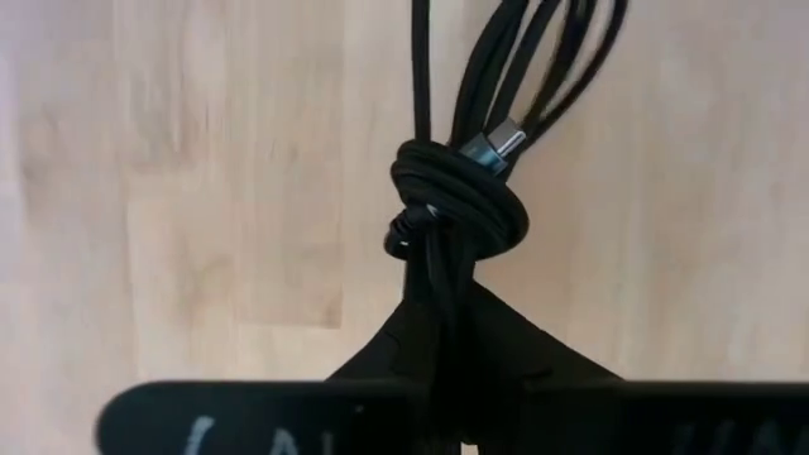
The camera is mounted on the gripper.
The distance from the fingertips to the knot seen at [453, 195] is 1.2 inches.
